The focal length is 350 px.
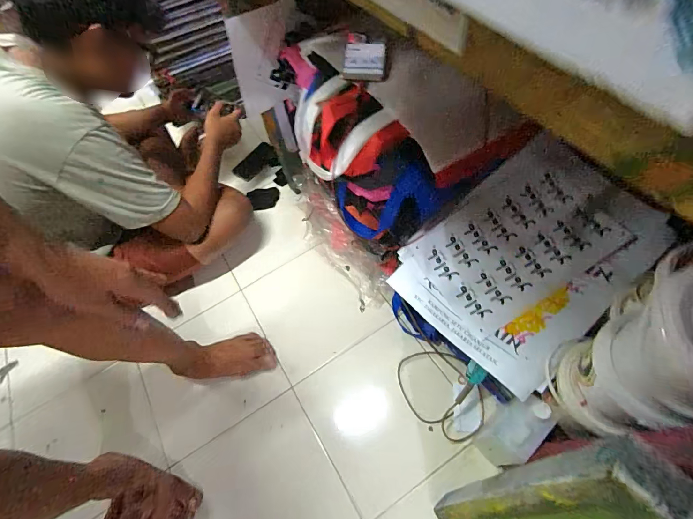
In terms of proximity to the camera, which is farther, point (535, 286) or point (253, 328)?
point (253, 328)

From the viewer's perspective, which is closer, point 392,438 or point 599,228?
point 599,228

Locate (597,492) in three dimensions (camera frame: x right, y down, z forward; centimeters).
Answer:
(19.7, 18.3, 27.7)

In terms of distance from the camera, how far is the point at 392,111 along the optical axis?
57.5cm

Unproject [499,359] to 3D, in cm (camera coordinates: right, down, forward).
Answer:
(23.6, 15.5, 54.3)

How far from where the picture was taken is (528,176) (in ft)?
2.159

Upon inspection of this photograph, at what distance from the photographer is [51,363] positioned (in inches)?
35.08

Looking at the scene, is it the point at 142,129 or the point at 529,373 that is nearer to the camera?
the point at 529,373

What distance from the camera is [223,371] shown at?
800 millimetres

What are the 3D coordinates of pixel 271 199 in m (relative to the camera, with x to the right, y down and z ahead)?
(-0.239, -0.192, 1.118)

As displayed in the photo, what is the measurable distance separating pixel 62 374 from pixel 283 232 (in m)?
0.653

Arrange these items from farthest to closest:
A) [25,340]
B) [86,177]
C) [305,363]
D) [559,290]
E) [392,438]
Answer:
[305,363]
[392,438]
[86,177]
[559,290]
[25,340]

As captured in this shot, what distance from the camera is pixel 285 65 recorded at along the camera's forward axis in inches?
29.93

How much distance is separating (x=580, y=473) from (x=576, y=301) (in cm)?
35.6

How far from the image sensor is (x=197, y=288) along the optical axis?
96.9 centimetres

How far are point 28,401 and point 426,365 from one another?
943mm

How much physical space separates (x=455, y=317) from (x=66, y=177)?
0.751 m

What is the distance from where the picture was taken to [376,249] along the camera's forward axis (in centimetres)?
86.2

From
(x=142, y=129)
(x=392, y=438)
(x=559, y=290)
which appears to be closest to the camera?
(x=559, y=290)

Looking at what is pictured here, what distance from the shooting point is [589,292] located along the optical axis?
571 mm

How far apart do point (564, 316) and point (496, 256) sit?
0.478 feet

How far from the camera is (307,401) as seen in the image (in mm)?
796

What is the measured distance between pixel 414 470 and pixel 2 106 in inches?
39.38
